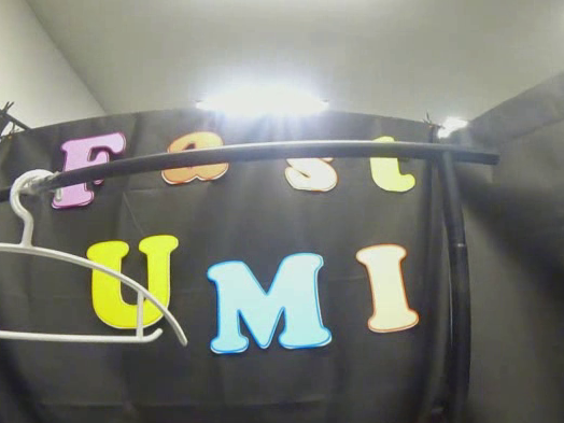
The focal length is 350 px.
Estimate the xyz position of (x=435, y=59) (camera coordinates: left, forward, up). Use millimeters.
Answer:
(-1067, 2149, 1344)

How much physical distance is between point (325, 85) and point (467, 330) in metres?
2.287

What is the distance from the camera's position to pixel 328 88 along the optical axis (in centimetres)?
255.9

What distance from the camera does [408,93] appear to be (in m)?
2.534

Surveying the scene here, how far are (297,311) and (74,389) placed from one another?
73.3 centimetres

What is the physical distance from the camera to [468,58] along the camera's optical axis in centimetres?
205.8

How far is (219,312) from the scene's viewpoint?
93.2 cm

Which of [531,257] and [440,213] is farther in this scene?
[440,213]

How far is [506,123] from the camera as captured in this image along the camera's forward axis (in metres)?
0.850

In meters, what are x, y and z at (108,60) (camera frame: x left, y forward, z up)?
(1.213, 2.039, 1.311)

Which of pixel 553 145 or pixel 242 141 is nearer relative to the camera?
pixel 553 145

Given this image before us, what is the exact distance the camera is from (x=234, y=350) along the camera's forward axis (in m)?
0.885

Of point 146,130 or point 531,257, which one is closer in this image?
point 531,257

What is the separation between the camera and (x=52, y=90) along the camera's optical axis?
187.3 centimetres

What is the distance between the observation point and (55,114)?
1937mm

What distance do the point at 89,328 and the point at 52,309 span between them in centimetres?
16.4

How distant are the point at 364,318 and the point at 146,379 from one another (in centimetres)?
67.6

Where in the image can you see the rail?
(251,156)
